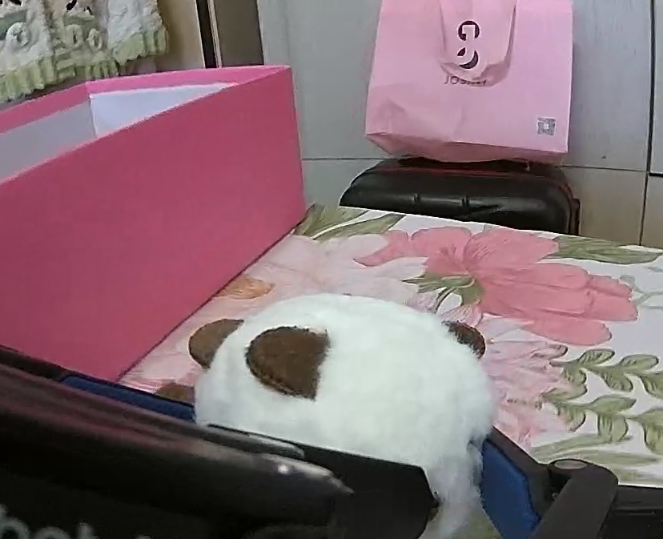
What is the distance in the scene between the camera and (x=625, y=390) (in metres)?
0.22

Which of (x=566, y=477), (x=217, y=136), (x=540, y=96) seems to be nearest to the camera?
(x=566, y=477)

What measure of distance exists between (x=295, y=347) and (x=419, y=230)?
287 millimetres

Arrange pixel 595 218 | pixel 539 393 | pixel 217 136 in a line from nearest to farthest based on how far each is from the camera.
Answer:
pixel 539 393 → pixel 217 136 → pixel 595 218

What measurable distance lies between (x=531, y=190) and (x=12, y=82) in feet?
2.88

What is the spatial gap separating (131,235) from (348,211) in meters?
0.20

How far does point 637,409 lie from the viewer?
21.1cm

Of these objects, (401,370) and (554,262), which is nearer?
(401,370)

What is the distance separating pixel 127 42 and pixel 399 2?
542 mm

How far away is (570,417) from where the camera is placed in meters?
0.21

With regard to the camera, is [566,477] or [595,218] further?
[595,218]

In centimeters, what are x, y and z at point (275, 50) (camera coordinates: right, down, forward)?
(-10.4, -40.5, 105.1)

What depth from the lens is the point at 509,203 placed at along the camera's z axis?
0.81 m

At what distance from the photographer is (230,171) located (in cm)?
32.8

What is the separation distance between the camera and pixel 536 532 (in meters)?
0.07

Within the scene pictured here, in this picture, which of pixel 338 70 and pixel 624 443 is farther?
pixel 338 70

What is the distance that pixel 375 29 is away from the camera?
3.192ft

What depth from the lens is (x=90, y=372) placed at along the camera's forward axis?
247 millimetres

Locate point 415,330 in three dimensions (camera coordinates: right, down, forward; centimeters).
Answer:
(1.7, 1.2, 12.1)

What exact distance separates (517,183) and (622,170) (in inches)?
9.95

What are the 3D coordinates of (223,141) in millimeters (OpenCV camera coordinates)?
(-59, -70, 318)

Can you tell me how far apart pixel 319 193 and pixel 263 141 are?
79.2 centimetres

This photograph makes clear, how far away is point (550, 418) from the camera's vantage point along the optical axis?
0.22m
